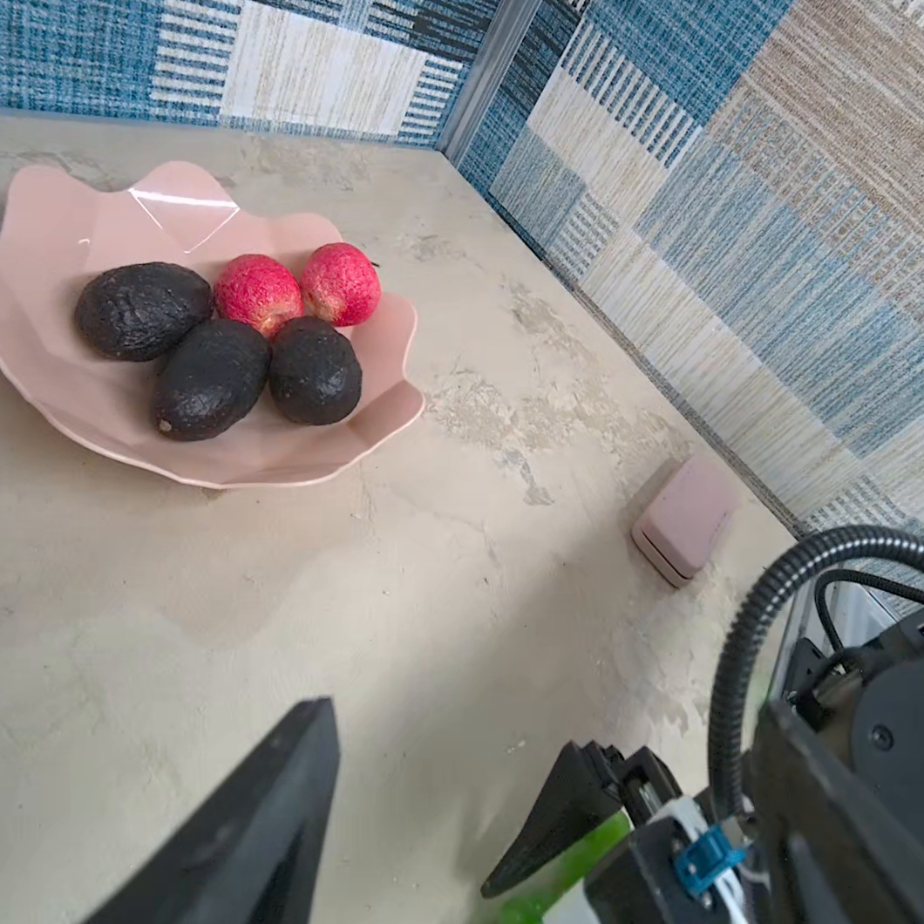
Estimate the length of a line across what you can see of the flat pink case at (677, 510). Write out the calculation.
True span ≈ 7.8 cm
Edges: (654, 494), (719, 541)
Span in the image = √((719 − 654)² + (541 − 494)²) = 80 px
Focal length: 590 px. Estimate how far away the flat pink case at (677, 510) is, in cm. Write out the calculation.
Distance = focal length × true span ÷ span in the image = 590 × 7.8 ÷ 80 = 57.5 cm
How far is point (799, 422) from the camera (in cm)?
73.4
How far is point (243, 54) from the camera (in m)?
0.59
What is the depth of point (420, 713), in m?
0.33
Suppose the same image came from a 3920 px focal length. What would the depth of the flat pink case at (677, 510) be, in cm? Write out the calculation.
Distance = focal length × true span ÷ span in the image = 3920 × 7.8 ÷ 80 = 382.2 cm
